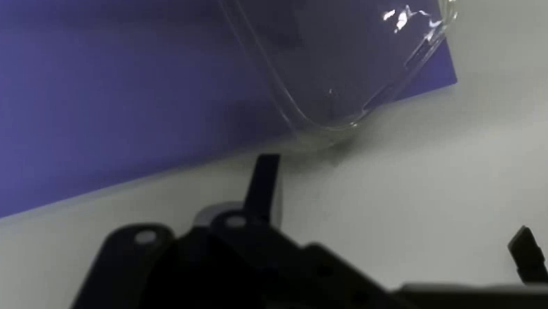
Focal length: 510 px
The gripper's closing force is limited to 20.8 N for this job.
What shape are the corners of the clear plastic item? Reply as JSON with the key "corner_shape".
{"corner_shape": "rounded"}
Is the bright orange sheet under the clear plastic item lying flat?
The sheet is purple, not orange, and looks flat.
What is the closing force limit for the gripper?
20.8 N
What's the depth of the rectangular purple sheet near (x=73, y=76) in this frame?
25.4 centimeters
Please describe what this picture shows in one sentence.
A dark gripper reaches over a pale surface where a clear plastic container rests partly on a purple sheet.
